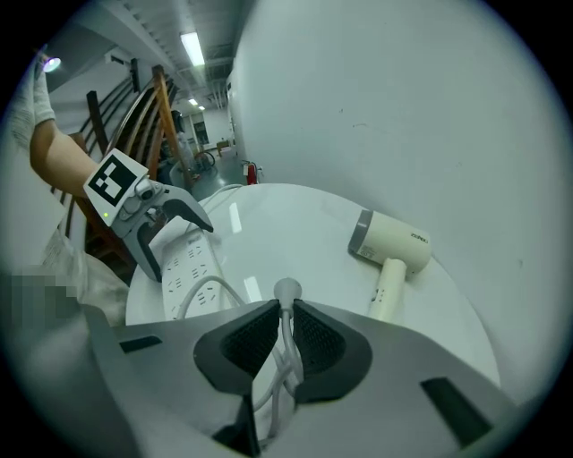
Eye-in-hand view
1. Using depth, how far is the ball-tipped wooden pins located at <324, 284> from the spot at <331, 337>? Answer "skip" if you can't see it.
skip
